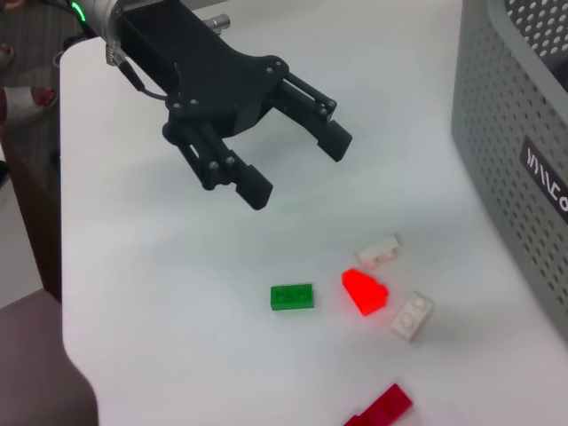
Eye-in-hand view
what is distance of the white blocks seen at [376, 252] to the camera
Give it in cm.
40.6 cm

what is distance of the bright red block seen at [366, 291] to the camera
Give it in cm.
38.6 cm

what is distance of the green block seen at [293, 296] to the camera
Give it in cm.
39.5 cm

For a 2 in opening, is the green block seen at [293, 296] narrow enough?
yes

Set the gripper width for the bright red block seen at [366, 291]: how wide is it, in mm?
23 mm

